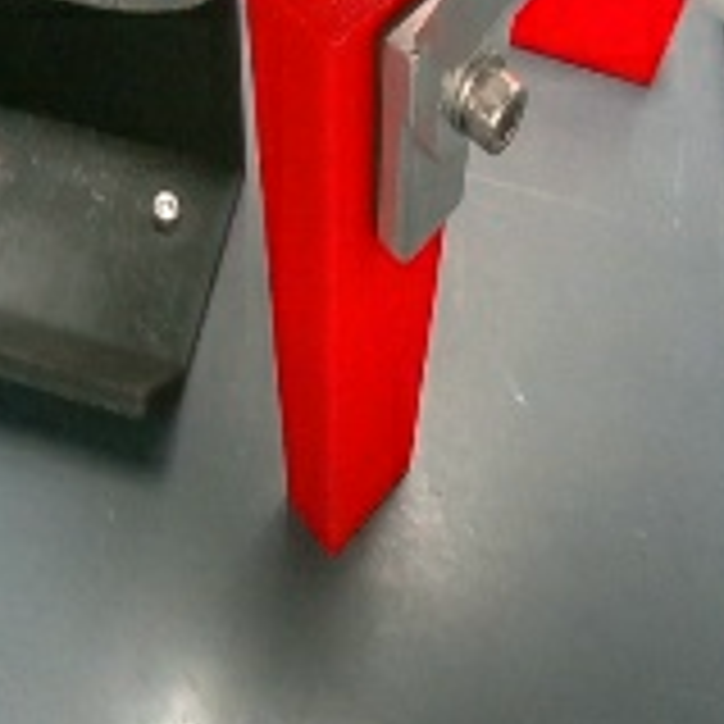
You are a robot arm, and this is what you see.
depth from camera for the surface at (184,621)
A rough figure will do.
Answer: 22 centimeters
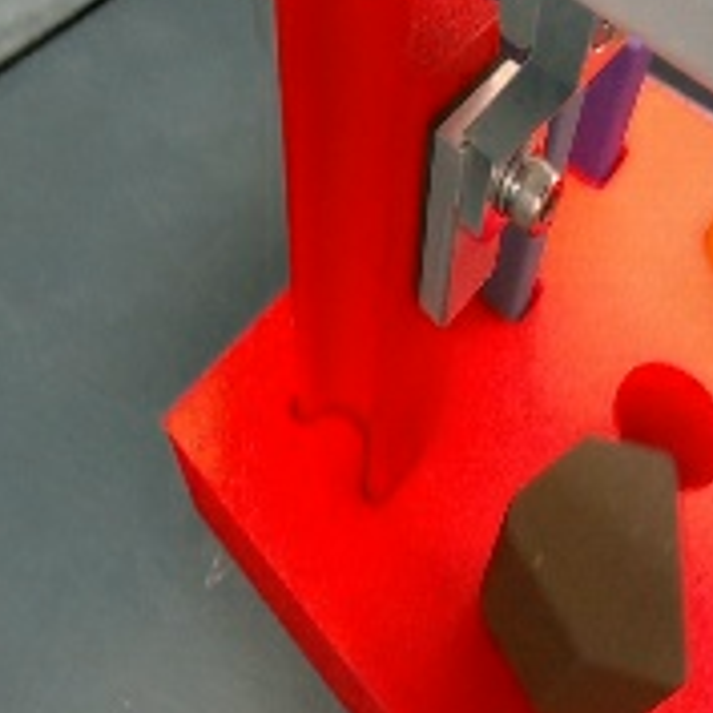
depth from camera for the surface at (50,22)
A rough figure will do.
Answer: 37 centimeters
